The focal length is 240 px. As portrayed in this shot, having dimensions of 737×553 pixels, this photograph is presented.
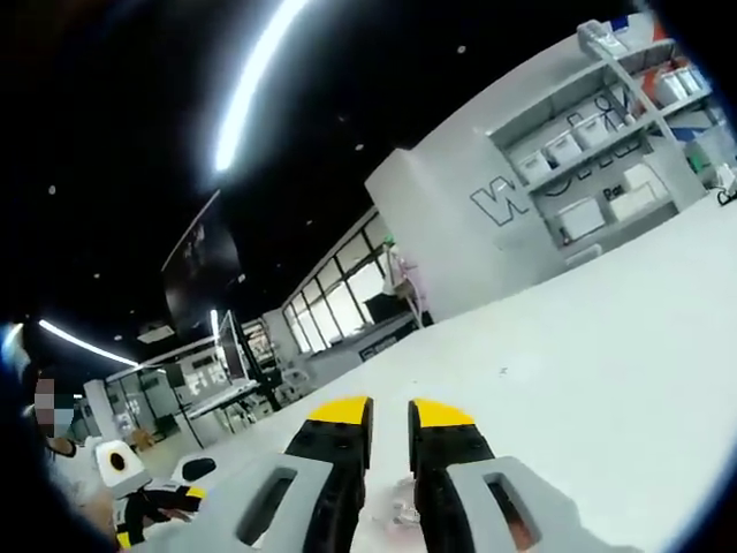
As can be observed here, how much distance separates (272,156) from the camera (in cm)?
217.1

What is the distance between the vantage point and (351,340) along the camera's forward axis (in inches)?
108.57

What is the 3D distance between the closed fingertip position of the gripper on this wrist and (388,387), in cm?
46.5

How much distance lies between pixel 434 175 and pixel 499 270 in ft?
4.32

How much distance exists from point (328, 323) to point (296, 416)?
467.5 centimetres

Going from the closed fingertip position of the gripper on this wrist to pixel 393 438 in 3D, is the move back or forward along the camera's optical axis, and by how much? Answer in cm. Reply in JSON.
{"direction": "forward", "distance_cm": 17.7}

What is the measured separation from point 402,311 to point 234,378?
268.0cm

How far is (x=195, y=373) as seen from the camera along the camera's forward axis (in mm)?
4270

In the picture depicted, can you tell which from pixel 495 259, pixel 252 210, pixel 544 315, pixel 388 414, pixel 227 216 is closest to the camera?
pixel 388 414

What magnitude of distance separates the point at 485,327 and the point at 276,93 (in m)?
2.37

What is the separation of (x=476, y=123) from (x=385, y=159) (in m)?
1.29

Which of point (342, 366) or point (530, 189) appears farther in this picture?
point (342, 366)

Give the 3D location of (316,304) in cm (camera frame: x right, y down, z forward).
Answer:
(-150.9, 38.8, 528.0)

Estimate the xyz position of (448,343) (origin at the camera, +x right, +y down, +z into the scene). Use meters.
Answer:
(0.194, 0.170, 0.701)

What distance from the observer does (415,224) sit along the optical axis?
287.1 cm

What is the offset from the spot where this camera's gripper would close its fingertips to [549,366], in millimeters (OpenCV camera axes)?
(222, 57, 145)

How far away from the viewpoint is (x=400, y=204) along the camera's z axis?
2.92m

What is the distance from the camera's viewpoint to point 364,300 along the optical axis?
4.40 m

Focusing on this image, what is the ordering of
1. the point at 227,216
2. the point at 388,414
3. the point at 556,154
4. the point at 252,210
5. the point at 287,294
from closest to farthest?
1. the point at 388,414
2. the point at 227,216
3. the point at 556,154
4. the point at 252,210
5. the point at 287,294

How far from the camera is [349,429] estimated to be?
0.243 ft

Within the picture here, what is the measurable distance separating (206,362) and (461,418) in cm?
656.3

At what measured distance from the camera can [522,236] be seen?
2260 mm

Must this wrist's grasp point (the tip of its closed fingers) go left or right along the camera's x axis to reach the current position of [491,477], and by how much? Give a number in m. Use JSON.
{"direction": "right", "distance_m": 0.019}

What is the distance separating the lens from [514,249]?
2.34 m

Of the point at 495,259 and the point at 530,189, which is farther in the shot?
the point at 495,259

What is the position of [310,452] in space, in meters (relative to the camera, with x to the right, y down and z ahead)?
(-0.023, 0.051, 0.061)
